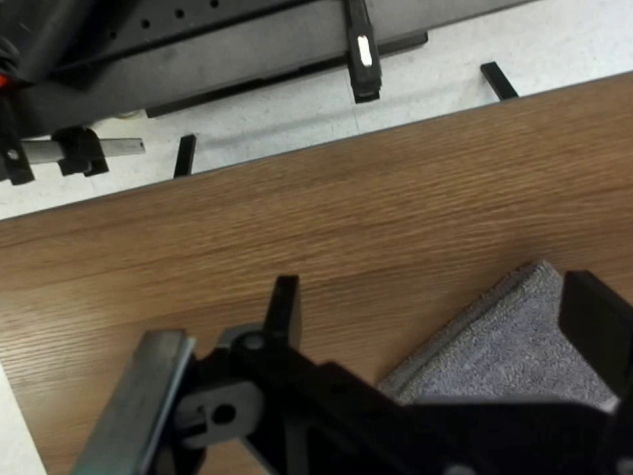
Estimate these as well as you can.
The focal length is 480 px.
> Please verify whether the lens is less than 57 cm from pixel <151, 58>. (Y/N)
Y.
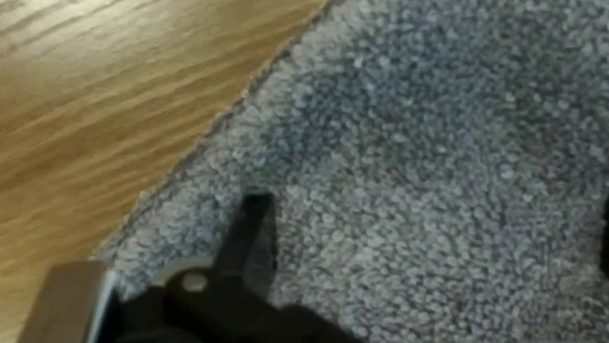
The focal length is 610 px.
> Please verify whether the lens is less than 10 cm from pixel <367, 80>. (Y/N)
N.
